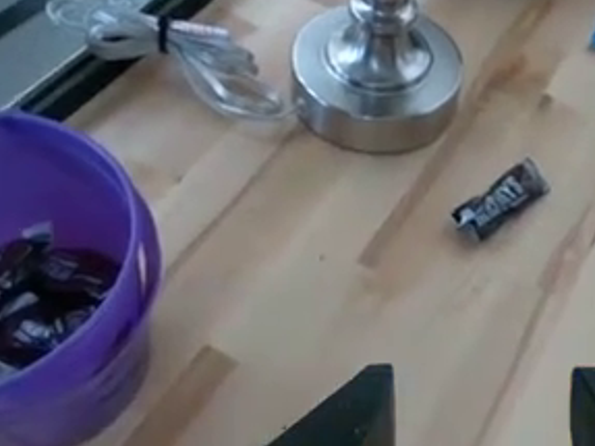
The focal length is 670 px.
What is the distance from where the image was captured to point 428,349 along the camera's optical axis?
39.5 centimetres

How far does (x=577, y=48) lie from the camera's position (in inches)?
21.86

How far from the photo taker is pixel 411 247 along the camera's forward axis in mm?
438

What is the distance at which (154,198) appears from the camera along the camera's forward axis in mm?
467

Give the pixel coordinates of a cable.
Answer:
[160,44]

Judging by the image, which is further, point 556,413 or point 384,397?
point 556,413

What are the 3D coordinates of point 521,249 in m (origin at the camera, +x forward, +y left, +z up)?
(0.435, -0.151, -0.018)

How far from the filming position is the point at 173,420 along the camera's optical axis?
376 mm

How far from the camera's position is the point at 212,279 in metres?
0.428

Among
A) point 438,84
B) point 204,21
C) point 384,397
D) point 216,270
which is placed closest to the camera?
point 384,397

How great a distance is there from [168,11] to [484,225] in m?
0.295

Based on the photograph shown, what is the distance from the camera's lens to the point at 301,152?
1.603 feet

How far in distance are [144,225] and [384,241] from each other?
17.3cm

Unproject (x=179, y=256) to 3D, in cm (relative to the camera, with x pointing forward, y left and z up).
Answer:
(43.9, 7.1, -2.2)

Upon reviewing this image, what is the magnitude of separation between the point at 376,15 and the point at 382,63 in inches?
1.31

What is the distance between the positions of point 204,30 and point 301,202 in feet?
0.475

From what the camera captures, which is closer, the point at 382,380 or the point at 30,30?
the point at 382,380

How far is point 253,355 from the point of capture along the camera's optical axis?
39.7cm
